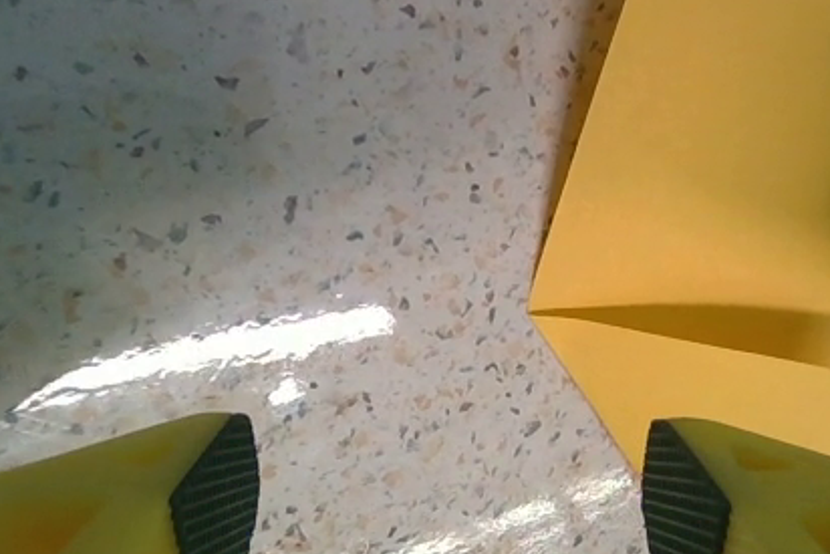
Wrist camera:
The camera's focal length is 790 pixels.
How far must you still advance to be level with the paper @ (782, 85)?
3.0 in in the pointing direction.
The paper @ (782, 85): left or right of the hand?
For the paper @ (782, 85), it's right.
